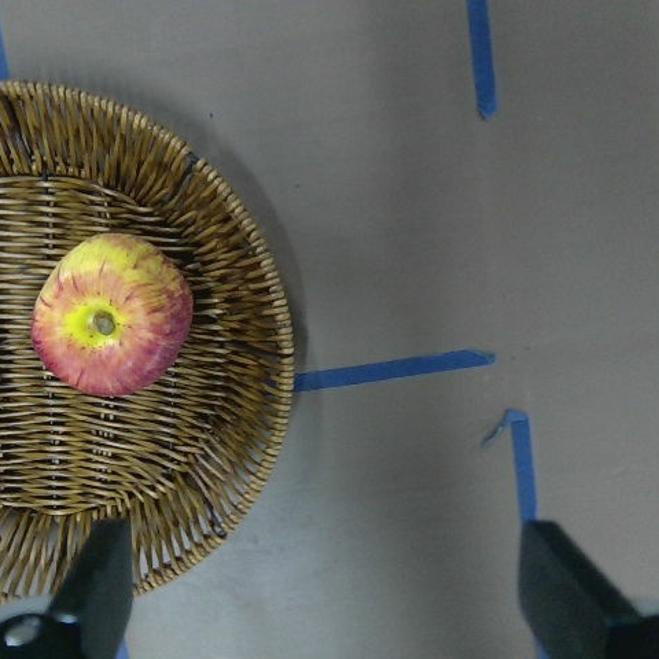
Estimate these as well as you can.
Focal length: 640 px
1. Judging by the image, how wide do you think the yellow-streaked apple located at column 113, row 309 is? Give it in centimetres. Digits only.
6.3
